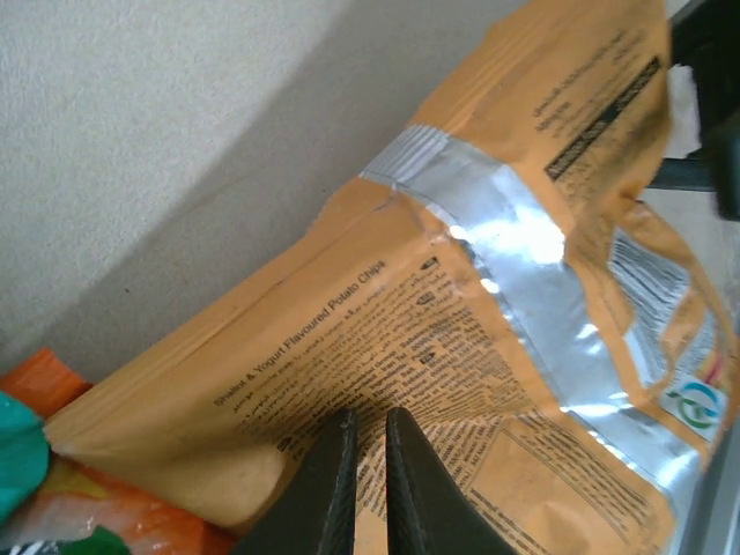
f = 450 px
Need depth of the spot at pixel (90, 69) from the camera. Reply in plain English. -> Roughly 10.1 centimetres from the viewpoint.
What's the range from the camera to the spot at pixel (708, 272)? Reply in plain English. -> Maybe 22.9 centimetres.
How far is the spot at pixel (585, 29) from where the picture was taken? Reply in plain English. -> Somewhere near 9.3 centimetres.
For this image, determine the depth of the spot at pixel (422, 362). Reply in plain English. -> Approximately 9.4 centimetres.
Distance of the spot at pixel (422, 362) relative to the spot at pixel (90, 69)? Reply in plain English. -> Straight line: 9.8 centimetres.
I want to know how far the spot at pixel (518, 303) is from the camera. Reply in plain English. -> Maybe 9.6 centimetres.
